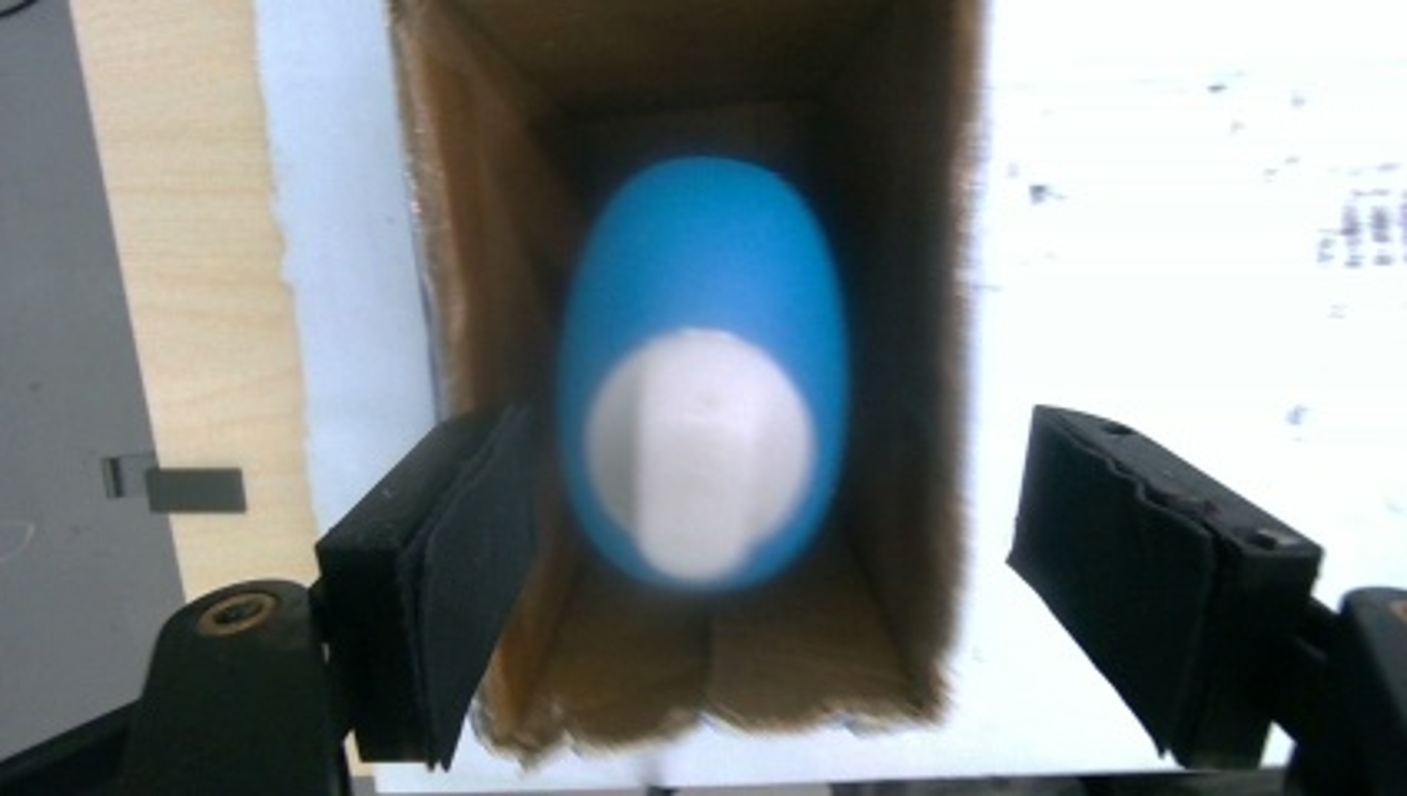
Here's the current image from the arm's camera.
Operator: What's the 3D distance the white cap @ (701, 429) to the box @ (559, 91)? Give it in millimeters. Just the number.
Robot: 151
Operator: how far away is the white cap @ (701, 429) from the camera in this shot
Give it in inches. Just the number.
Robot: 4
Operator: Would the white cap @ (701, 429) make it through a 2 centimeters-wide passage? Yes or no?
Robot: No.
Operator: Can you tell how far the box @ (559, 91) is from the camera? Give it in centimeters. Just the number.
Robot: 22
